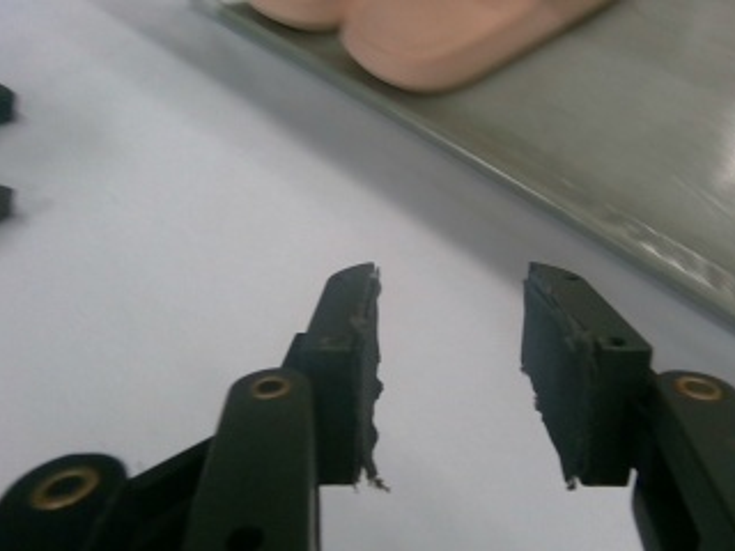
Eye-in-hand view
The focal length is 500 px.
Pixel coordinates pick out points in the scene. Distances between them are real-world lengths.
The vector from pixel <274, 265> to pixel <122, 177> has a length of 12 cm.
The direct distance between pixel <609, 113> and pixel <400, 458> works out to 22 cm.
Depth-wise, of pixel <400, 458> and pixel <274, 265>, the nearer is pixel <400, 458>.
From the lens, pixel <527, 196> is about 26 cm away.
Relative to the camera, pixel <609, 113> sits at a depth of 27 cm.
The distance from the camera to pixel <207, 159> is 30 cm.
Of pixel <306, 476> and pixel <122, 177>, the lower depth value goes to pixel <306, 476>.
